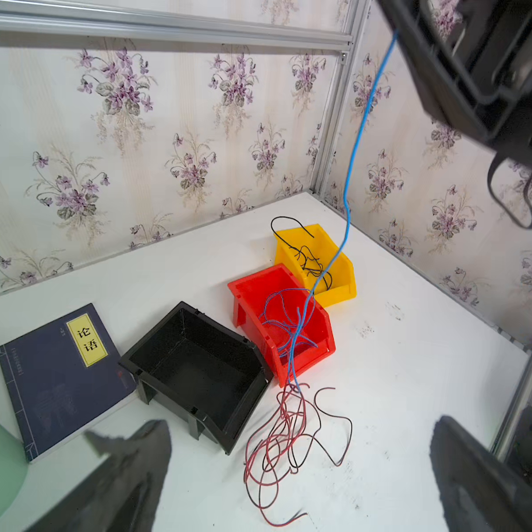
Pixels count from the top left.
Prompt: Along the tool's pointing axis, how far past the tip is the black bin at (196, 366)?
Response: About 29.7 cm.

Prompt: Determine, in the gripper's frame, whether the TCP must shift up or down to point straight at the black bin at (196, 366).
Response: Down.

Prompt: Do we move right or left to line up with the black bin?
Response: Left.

